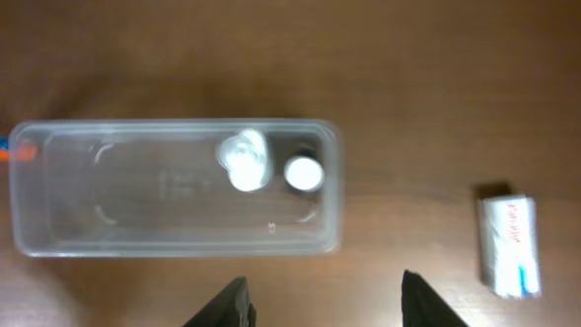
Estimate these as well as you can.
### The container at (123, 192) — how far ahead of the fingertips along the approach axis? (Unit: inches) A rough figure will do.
11

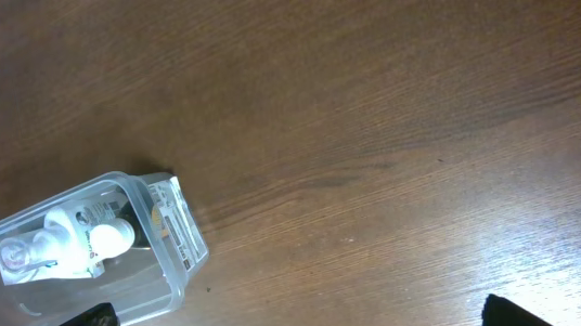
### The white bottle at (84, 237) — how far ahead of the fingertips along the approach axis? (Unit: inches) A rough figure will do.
8

